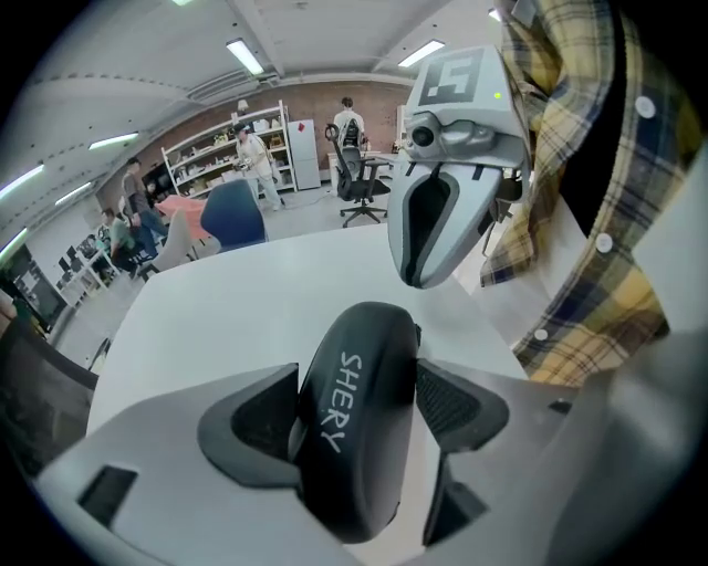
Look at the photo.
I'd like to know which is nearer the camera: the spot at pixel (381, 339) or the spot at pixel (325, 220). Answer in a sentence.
Depth-wise, of the spot at pixel (381, 339) and the spot at pixel (325, 220), the nearer is the spot at pixel (381, 339).

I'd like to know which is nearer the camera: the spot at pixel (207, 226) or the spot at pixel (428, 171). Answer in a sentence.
Depth-wise, of the spot at pixel (207, 226) and the spot at pixel (428, 171), the nearer is the spot at pixel (428, 171).

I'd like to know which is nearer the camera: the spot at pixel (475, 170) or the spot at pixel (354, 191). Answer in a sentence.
Depth-wise, of the spot at pixel (475, 170) and the spot at pixel (354, 191), the nearer is the spot at pixel (475, 170).

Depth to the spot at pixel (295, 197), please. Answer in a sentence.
As far as I can tell, the spot at pixel (295, 197) is 319.5 centimetres from the camera.

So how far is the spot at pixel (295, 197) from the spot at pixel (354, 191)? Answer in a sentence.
The 3D distance between the spot at pixel (295, 197) and the spot at pixel (354, 191) comes to 211.1 centimetres.

